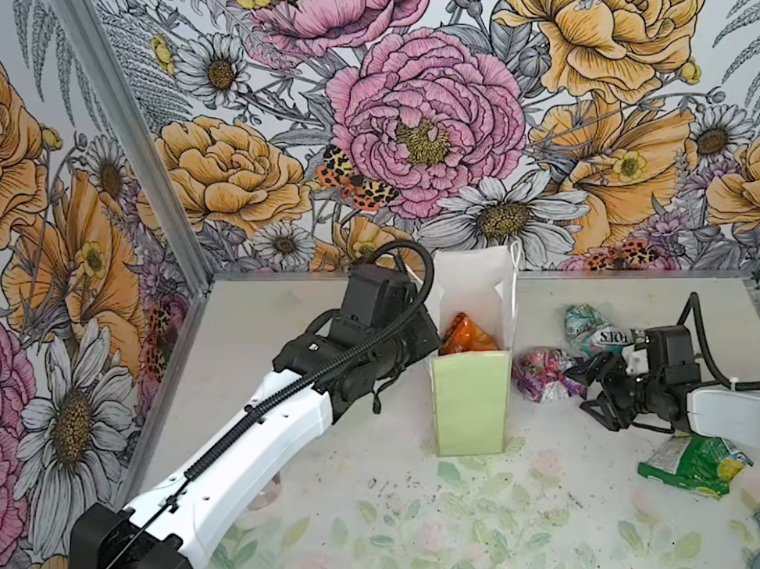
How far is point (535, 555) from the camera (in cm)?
87.3
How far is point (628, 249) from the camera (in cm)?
124.5
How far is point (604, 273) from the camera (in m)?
1.291
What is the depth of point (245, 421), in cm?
50.6
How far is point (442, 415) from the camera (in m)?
0.875
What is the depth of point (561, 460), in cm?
97.4
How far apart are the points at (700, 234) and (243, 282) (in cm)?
95.3
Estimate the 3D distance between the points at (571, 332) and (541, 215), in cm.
24.1
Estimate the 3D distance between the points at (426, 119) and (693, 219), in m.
0.564
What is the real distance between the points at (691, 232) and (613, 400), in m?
0.489
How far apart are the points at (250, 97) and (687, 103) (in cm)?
72.3
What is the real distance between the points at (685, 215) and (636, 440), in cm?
46.9
